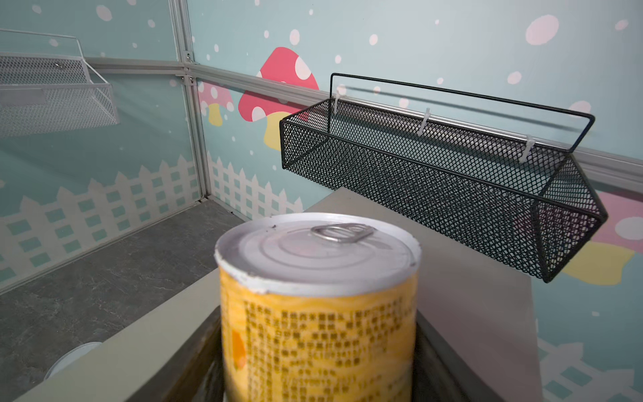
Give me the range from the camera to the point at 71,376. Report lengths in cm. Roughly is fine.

11

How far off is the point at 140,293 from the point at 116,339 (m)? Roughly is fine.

0.51

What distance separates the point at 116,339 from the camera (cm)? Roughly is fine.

13

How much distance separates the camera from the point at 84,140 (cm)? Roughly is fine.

57

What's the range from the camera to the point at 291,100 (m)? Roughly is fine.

0.50

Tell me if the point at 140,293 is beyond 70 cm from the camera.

no

